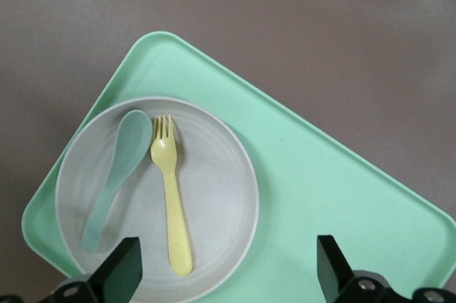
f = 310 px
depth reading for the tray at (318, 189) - 31 centimeters
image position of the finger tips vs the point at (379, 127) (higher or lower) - lower
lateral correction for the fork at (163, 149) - left
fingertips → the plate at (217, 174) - 15 centimeters
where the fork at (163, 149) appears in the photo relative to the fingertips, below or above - above
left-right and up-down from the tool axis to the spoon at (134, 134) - left 10 centimeters / up 4 centimeters
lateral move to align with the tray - right 8 centimeters
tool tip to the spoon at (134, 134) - 18 centimeters
